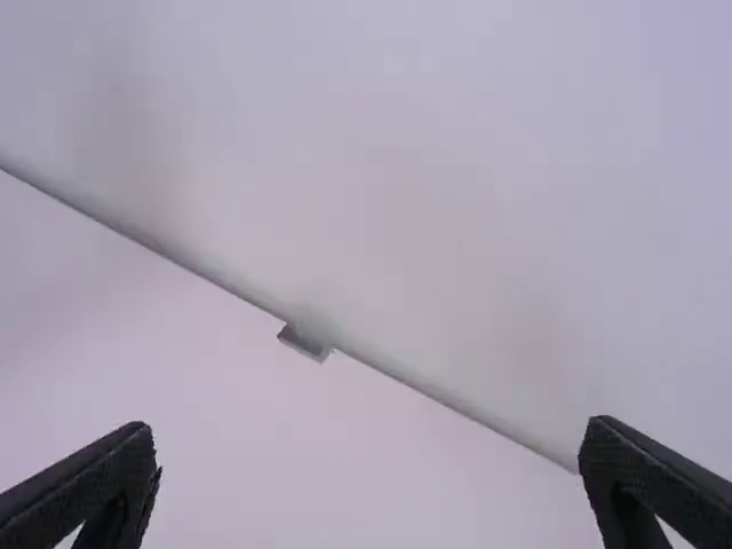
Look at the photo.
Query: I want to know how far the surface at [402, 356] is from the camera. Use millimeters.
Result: That's 550mm.
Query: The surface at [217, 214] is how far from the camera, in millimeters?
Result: Roughly 555mm from the viewpoint.
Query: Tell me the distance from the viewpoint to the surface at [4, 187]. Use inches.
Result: 24.2in from the camera.
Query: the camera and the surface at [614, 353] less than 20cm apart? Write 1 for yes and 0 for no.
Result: 0
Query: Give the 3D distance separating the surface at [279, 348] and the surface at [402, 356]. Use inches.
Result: 5.8in
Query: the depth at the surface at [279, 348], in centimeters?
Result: Roughly 53.6cm from the viewpoint.
